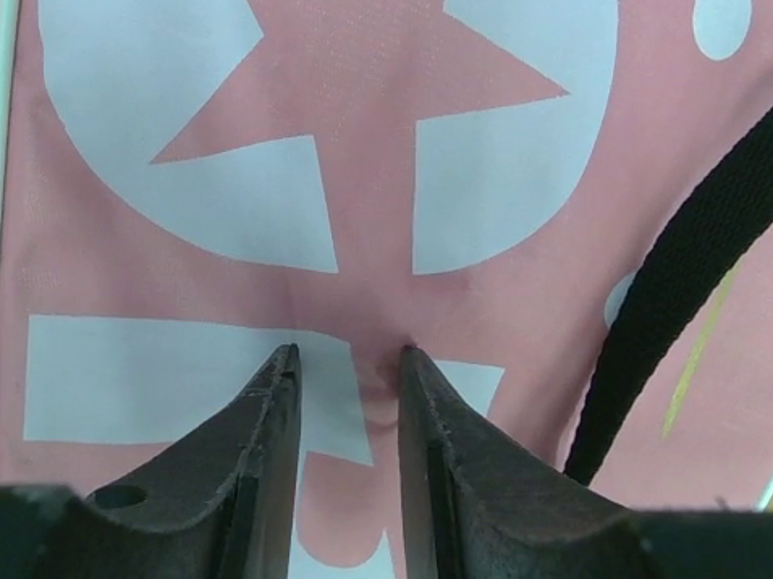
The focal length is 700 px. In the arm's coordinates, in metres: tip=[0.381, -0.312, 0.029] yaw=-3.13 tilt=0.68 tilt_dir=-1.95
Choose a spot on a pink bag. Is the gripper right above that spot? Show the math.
Pink bag: at (359, 107)
Going straight down, the gripper lands at: (327, 331)
Gap right in the picture ≈ 0.007 m
Gap up in the picture ≈ 0.051 m
Picture right, in the arm's axes = (cos(yaw), sin(yaw)) = (cos(-3.13), sin(-3.13)) = (-1.000, -0.012)
Picture up, in the arm's axes = (-sin(yaw), cos(yaw)) = (0.012, -1.000)
Move = gap right · picture right + gap up · picture up = 0.007 · (-1.000, -0.012) + 0.051 · (0.012, -1.000) = (-0.006, -0.051) m
New position = tip + move = (0.381, -0.312) + (-0.006, -0.051) = (0.375, -0.363) m
Length of the move = √((-0.006)² + (-0.051)²) = 0.051 m
Lined up (within 0.02 m)? 0.051 ≥ 0.02, so no
